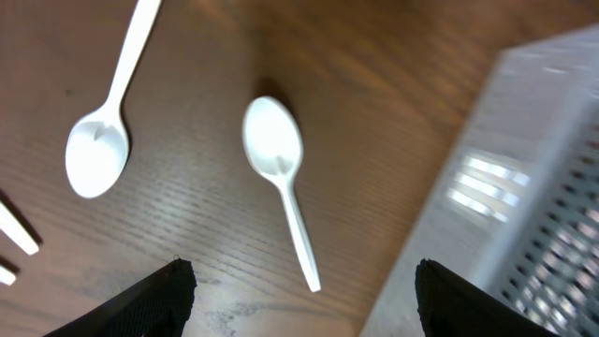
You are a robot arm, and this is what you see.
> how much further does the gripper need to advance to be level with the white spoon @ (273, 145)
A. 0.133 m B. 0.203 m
A.
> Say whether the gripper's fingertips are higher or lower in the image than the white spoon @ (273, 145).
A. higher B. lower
B.
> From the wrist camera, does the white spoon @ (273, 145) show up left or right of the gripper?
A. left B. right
A.
